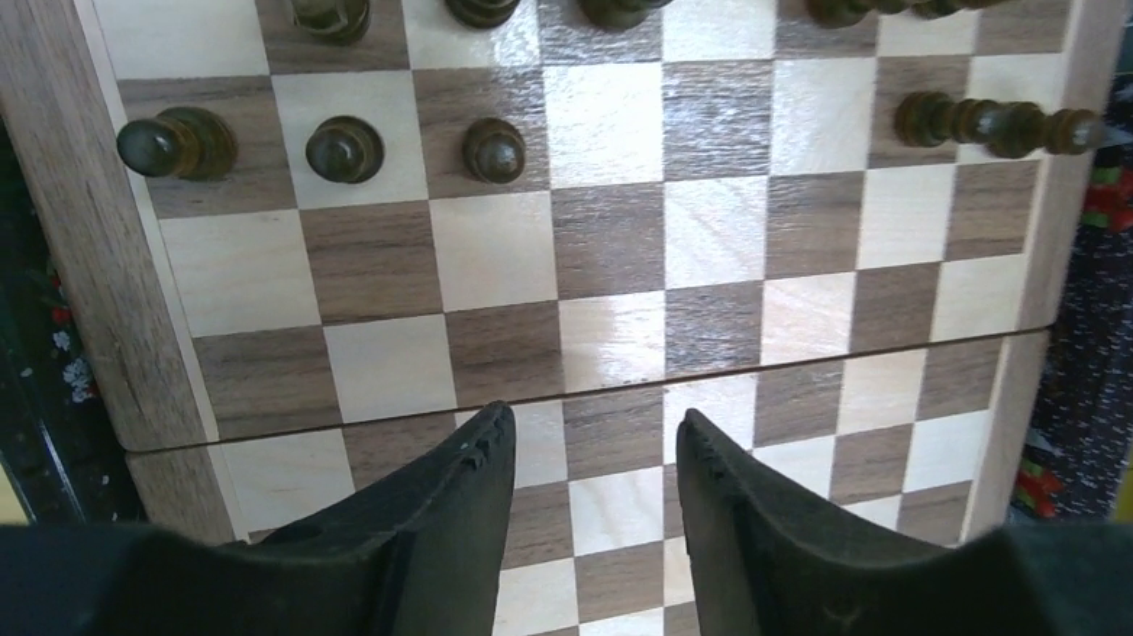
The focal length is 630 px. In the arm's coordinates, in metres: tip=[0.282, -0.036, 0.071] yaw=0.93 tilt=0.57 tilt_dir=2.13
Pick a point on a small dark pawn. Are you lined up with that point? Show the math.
Small dark pawn: pixel (344, 144)
Where the gripper would land: (568, 368)
Error right in the image: about -0.049 m
Error up in the image: about 0.063 m
Image right, in the arm's axes = (cos(yaw), sin(yaw)) = (cos(0.93), sin(0.93)) = (0.598, 0.802)
Image up, in the arm's axes = (-sin(yaw), cos(yaw)) = (-0.802, 0.598)
Move = error right * image right + error up * image up = -0.049 * (0.598, 0.802) + 0.063 * (-0.802, 0.598) = (-0.080, -0.002) m
Goal = tip + move = (0.282, -0.036) + (-0.080, -0.002) = (0.202, -0.038) m
Length of the move = sqrt((-0.080)^2 + (-0.002)^2) = 0.080 m
Lined up (within 0.02 m)? 0.080 >= 0.02, so no
